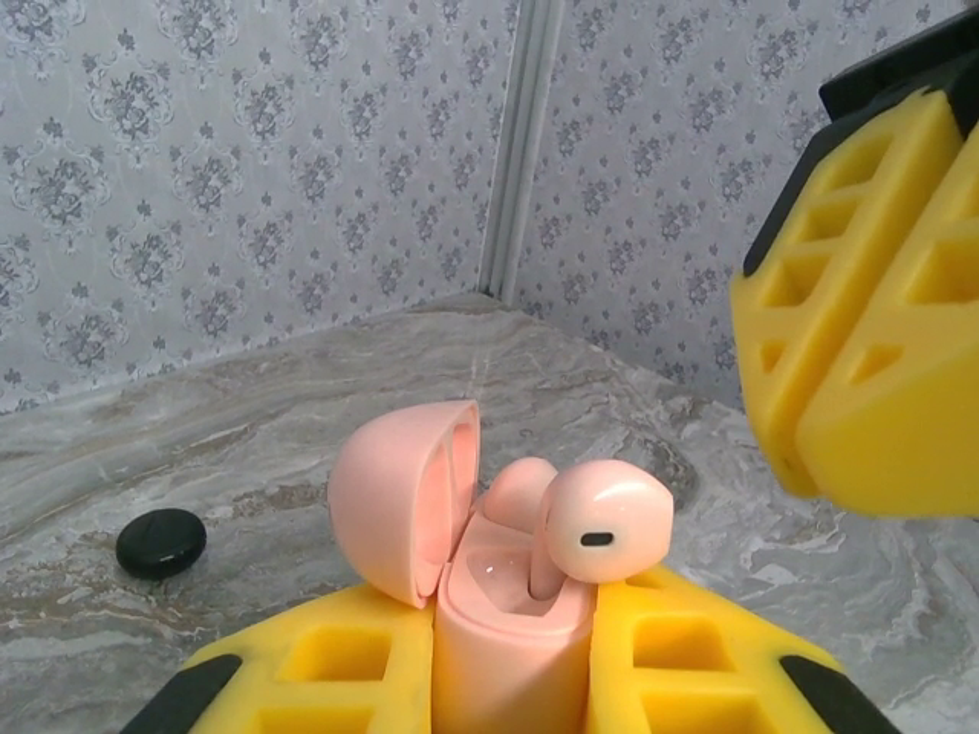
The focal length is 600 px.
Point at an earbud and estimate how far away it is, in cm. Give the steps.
Pixel: (603, 528)
Opposite edges: (580, 465), (610, 581)
Size in the image = √((610 − 580)² + (581 − 465)²) = 120 px
Actual size ≈ 1.4 cm
Distance = focal length × actual size / size in the image = 600 × 1.4 / 120 = 7.0 cm
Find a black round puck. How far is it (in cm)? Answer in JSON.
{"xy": [161, 543], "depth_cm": 36.1}
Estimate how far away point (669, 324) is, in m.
0.79
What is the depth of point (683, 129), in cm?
70.6
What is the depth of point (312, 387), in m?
0.58
